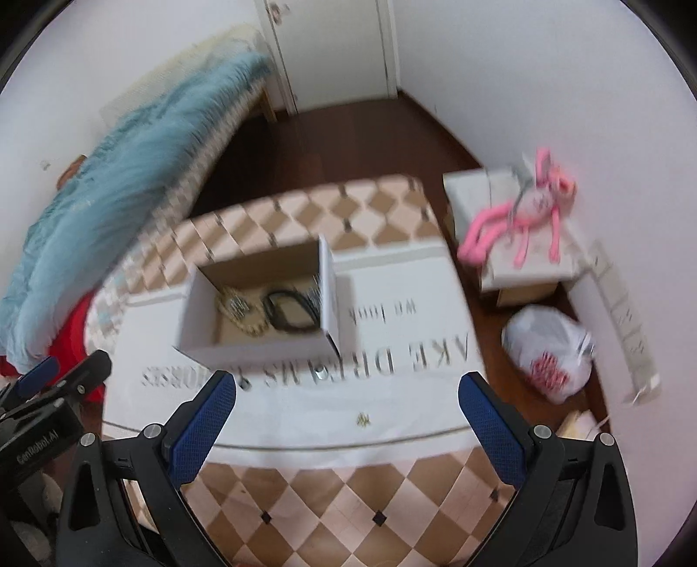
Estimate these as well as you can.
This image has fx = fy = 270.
Tell me how far into the scene pixel [440, 160] sits, measured from the camera. Measure in metres. A rough figure will do. Answer in a sentence. Answer: The camera is 1.2m from pixel [440, 160].
Say the depth of pixel [417, 158]. Measure in metres. A rough figure will do. Answer in a sentence. Answer: The depth is 1.2m.
Of pixel [380, 268] and pixel [123, 255], which has the smaller depth? Answer in a sentence. Answer: It's pixel [380, 268].
Do you think pixel [228, 80] or pixel [284, 154] is closer to the camera? Answer in a sentence. Answer: It looks like pixel [228, 80] is nearer.
the depth at pixel [205, 196] (metres)? A rough figure will do. Answer in a sentence. Answer: I'd estimate 1.4m.
